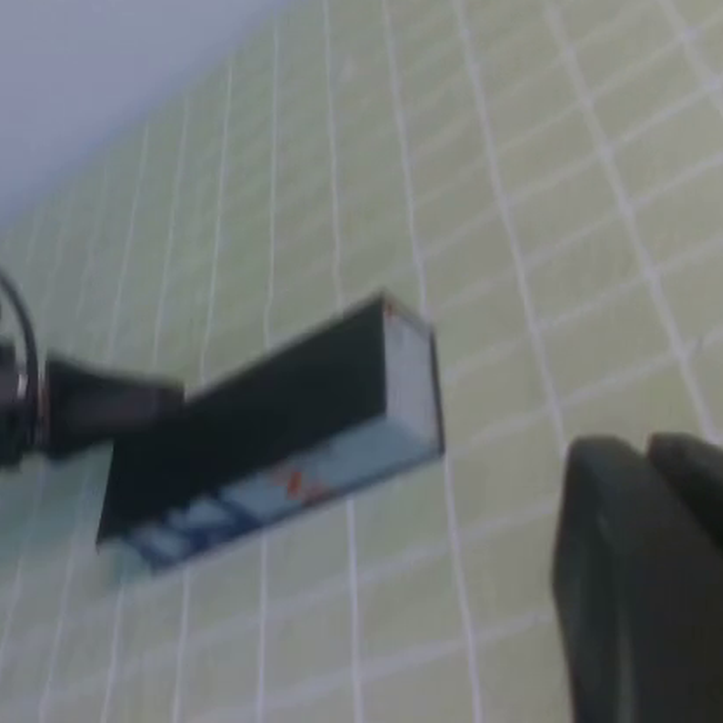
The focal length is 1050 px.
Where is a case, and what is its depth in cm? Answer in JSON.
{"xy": [281, 418], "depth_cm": 44.8}
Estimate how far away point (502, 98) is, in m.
0.54
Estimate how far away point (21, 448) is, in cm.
50.8
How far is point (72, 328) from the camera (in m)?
0.78
